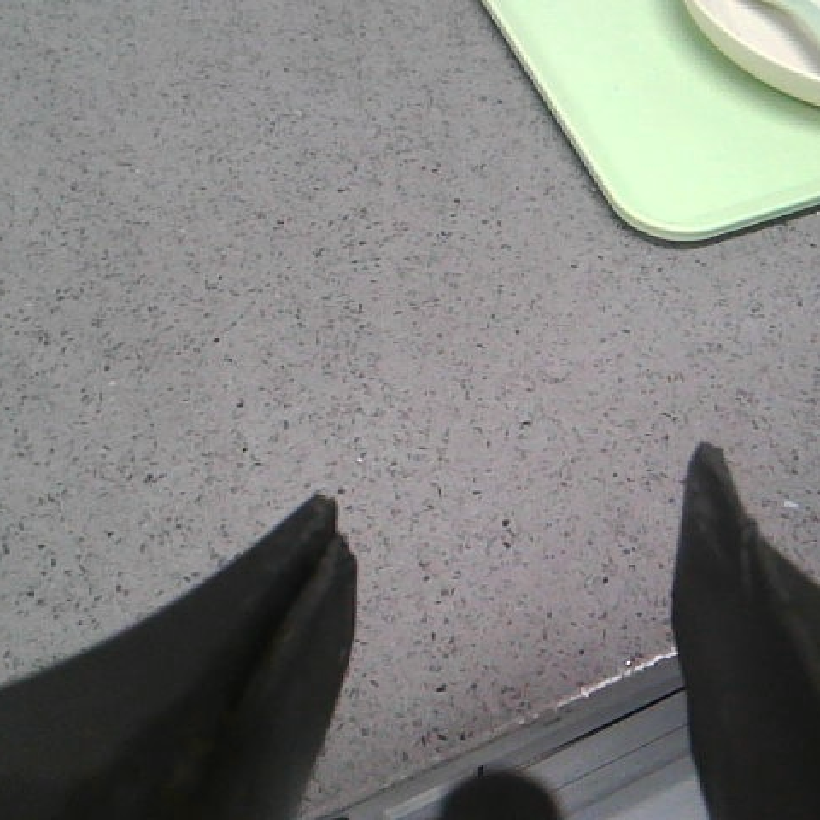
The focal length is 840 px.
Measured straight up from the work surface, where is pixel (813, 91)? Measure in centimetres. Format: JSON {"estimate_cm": 2.3}
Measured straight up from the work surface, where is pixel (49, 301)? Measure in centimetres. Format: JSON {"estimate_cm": 0.0}
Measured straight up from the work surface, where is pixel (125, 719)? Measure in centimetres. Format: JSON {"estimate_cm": 20.7}
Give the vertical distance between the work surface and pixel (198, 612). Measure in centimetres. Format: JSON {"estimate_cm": 19.5}
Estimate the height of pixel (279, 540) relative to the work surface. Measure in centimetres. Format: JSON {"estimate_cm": 18.4}
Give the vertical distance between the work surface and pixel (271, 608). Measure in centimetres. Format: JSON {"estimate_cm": 19.0}
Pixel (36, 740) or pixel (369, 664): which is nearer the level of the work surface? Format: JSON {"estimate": "pixel (369, 664)"}
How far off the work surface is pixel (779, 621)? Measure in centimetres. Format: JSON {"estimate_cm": 19.3}
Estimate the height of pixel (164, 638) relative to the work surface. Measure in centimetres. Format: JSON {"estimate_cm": 19.8}
